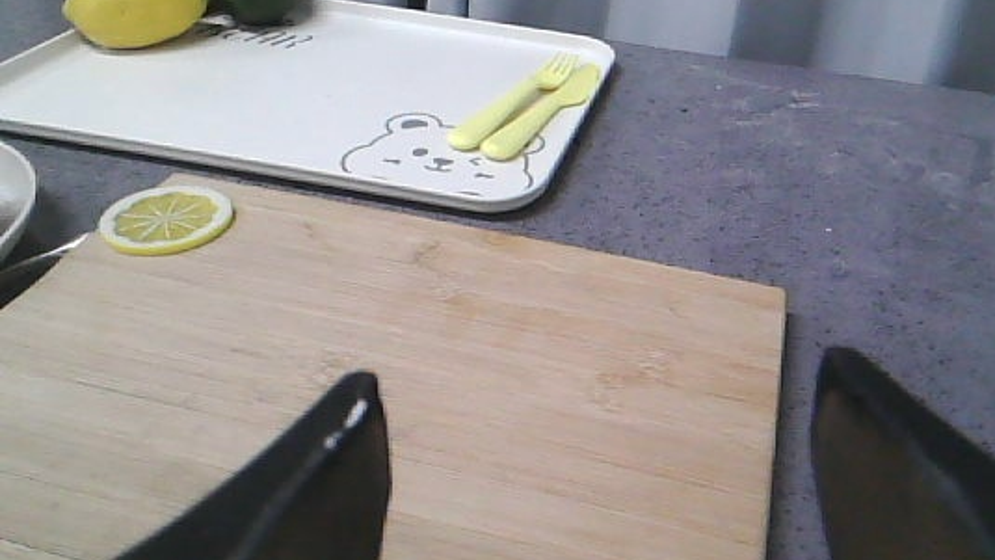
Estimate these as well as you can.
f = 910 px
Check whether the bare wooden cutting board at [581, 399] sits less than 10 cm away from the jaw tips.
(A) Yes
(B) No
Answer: B
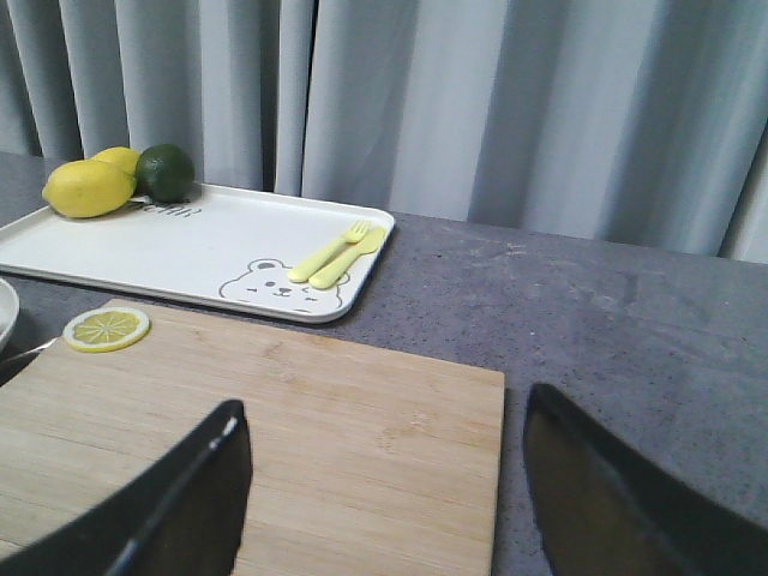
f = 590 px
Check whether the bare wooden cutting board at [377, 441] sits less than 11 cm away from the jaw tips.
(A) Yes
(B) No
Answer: B
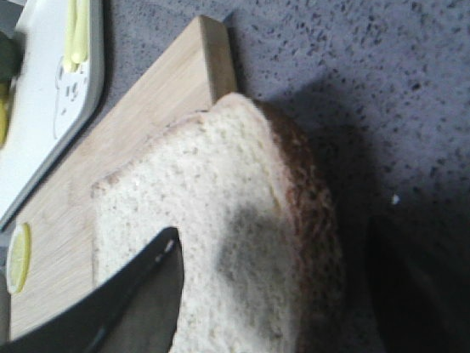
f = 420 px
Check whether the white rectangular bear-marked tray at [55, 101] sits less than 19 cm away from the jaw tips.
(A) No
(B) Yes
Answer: A
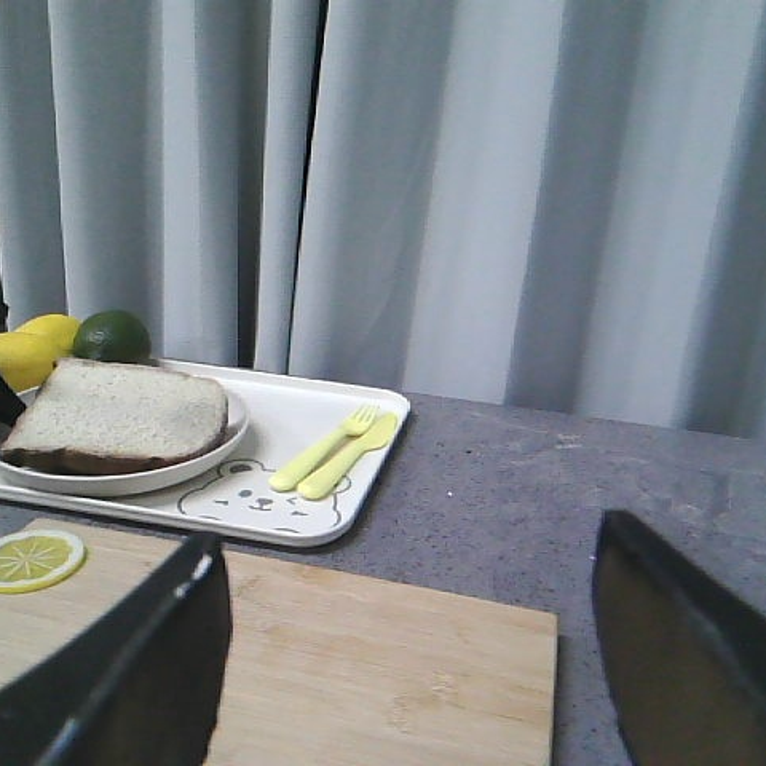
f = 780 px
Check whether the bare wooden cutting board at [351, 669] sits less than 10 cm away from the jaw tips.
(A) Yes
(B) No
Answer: B
